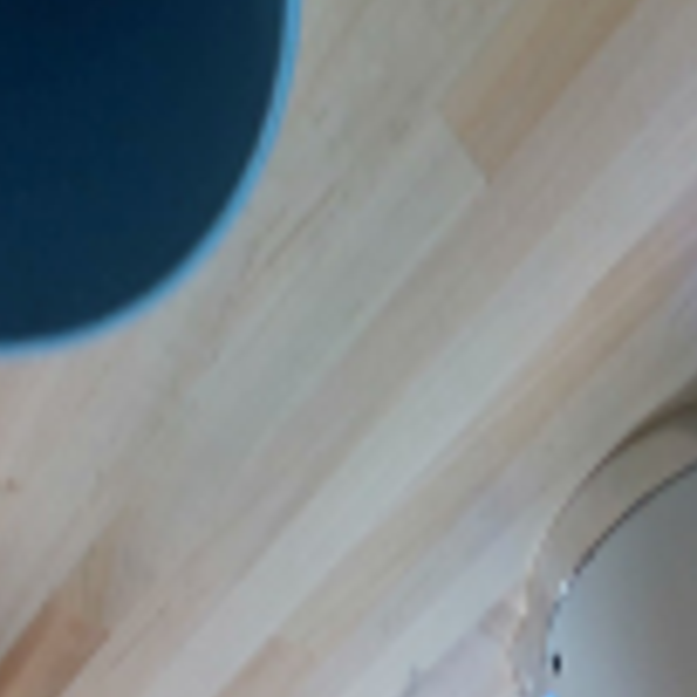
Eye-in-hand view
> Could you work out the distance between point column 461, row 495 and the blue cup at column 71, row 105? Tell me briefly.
Approximately 24.7 centimetres.
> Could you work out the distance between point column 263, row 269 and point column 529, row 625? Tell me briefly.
Approximately 22.4 centimetres.
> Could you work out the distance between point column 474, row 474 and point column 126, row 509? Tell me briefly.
Approximately 14.4 centimetres.
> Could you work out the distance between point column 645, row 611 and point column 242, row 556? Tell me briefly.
Approximately 17.0 centimetres.
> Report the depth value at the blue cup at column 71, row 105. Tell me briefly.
About 14.9 centimetres.
